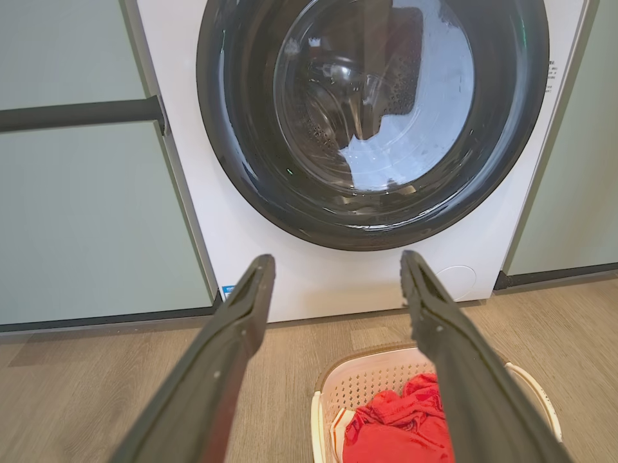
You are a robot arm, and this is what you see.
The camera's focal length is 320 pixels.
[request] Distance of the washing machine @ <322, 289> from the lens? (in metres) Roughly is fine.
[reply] About 0.65 metres.
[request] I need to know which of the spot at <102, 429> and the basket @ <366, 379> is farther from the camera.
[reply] The spot at <102, 429>, I'd say.
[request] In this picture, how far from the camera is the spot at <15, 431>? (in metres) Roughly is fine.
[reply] The camera is 0.59 metres from the spot at <15, 431>.
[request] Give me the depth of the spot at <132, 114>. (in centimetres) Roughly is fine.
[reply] I'd say 46 centimetres.
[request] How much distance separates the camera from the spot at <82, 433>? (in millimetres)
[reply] I'd estimate 582 millimetres.
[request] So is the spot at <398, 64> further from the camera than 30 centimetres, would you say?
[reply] yes
